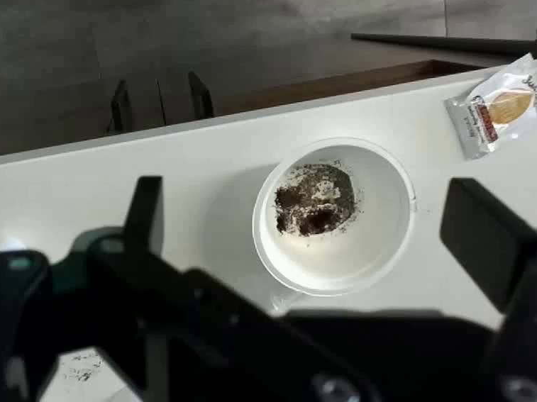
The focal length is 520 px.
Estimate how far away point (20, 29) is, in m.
1.298
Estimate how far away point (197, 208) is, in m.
0.513
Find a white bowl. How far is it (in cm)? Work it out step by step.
Location: (333, 262)
Opposite edges: (296, 290), (370, 142)
Size in the image = √((370 - 296)² + (290 - 142)²) = 165 px
Physical size ≈ 15.2 cm
Distance from the camera = focal length × physical size / size in the image = 520 × 15.2 / 165 = 47.9 cm
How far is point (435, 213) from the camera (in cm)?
54.1
